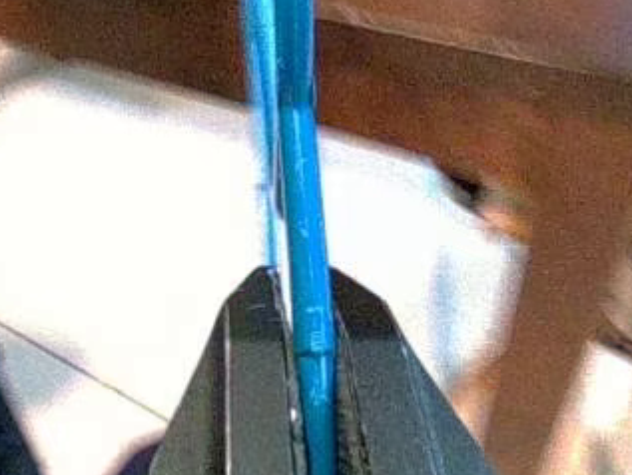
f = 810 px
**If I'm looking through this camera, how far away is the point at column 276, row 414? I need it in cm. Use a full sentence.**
Measured from the camera, the point at column 276, row 414 is 7.7 centimetres away.

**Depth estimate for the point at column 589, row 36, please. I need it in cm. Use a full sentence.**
In camera coordinates, the point at column 589, row 36 has a depth of 25.5 centimetres.

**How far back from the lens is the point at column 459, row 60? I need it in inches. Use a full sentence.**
The z-distance from the camera to the point at column 459, row 60 is 10.4 inches.

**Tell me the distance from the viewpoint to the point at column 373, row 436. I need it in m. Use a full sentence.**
The point at column 373, row 436 is at a depth of 0.076 metres.

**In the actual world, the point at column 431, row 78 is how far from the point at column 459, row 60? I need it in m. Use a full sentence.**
The point at column 459, row 60 lies at a distance from the point at column 431, row 78 of about 0.012 metres.

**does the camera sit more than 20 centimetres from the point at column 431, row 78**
yep

